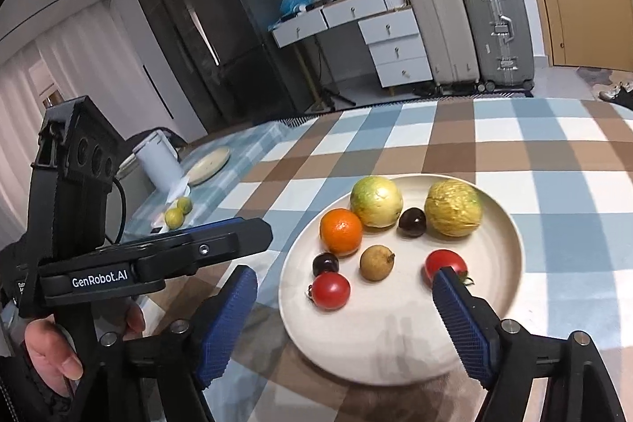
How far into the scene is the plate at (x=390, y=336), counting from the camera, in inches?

7.1 in

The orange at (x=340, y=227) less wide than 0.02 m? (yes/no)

no

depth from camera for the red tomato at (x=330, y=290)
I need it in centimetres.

20.1 cm

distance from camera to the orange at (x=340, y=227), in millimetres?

234 mm

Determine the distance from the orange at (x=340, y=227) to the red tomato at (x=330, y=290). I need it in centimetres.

5.6 cm

